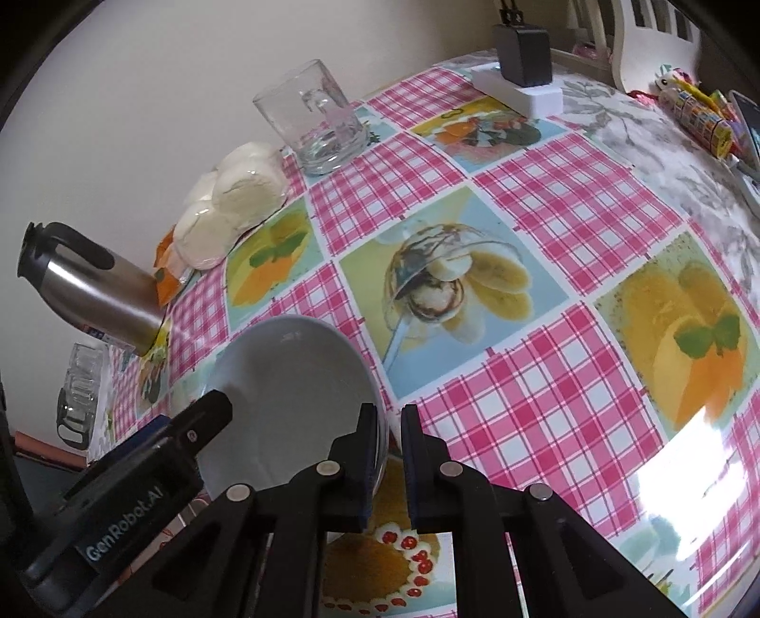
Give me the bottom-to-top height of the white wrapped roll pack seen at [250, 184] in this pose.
The white wrapped roll pack seen at [250, 184] rises 0.069 m from the tabletop.

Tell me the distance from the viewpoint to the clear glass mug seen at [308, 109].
The range from the camera to the clear glass mug seen at [308, 109] is 0.203 m.

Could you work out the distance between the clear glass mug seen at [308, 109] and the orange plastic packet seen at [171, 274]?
The actual distance between the clear glass mug seen at [308, 109] and the orange plastic packet seen at [171, 274] is close to 0.263 m.

